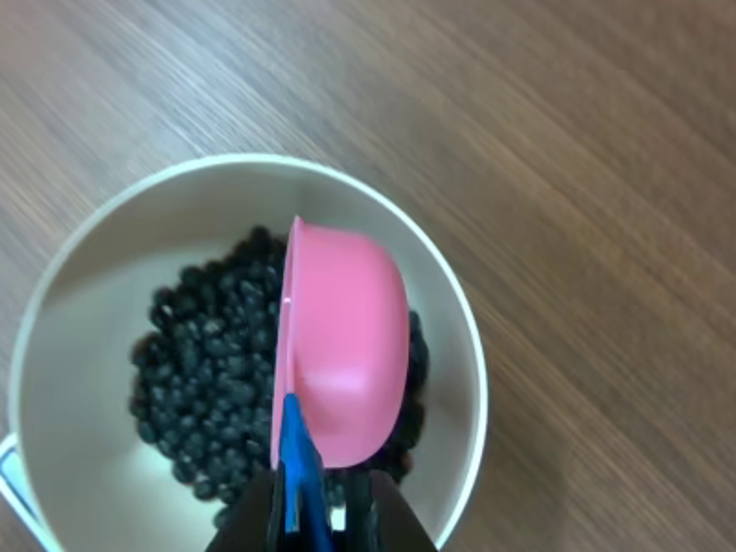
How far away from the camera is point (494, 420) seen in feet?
0.96

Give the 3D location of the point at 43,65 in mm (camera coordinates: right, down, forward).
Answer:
(-193, -125, 342)

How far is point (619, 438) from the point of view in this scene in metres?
0.29

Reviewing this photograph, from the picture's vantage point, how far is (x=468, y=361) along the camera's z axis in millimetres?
204

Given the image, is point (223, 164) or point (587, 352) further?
point (587, 352)

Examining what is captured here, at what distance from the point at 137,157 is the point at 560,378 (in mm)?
253

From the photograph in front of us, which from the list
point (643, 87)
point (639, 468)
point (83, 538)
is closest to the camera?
point (83, 538)

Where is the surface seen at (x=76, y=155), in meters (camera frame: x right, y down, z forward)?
(-0.167, -0.069, 0.331)

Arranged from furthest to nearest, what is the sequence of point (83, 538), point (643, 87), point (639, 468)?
point (643, 87)
point (639, 468)
point (83, 538)

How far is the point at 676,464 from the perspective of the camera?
0.931 feet

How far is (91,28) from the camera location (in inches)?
13.51

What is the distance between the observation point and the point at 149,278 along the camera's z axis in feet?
0.84

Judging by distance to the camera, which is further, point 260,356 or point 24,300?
point 24,300

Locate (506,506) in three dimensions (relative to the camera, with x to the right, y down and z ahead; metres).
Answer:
(0.065, 0.109, 0.286)

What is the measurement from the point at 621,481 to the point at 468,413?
127 mm

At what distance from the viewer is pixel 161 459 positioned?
257 millimetres

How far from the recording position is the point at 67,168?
330 mm

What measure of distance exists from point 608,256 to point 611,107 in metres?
0.08

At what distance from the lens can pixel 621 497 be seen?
11.15 inches

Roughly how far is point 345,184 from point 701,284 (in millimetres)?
191

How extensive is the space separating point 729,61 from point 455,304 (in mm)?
221

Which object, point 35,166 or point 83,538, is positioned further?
point 35,166

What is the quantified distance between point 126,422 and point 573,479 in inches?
8.15
